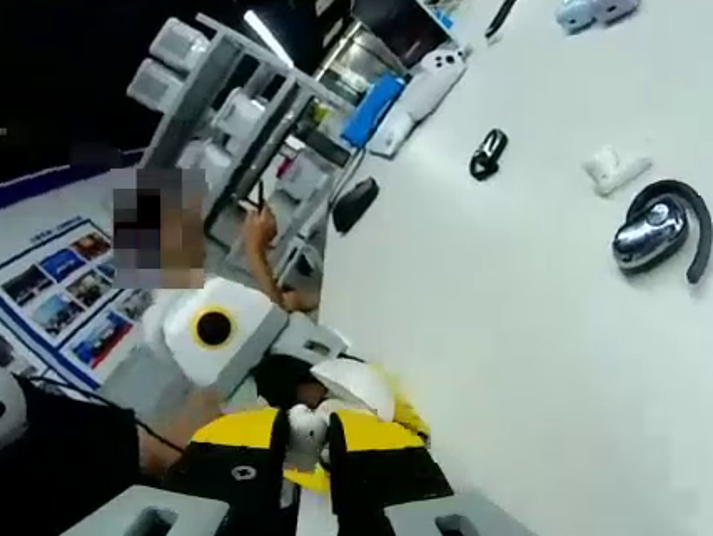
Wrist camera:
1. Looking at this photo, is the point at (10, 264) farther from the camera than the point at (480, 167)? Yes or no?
Yes.
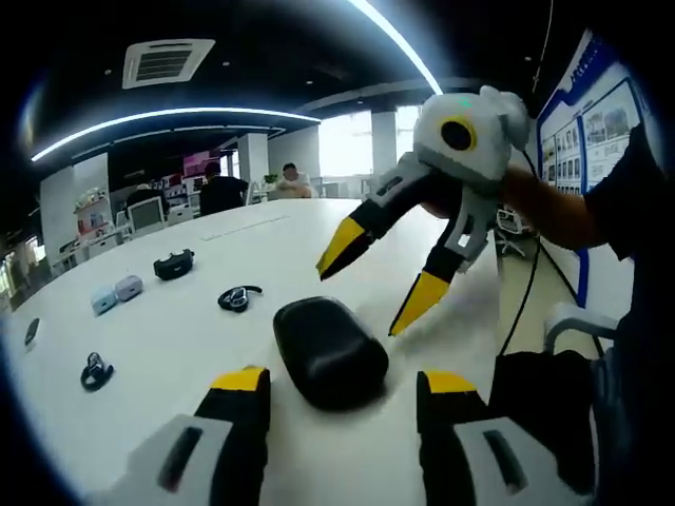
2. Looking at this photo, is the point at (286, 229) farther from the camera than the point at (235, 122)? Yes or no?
No.
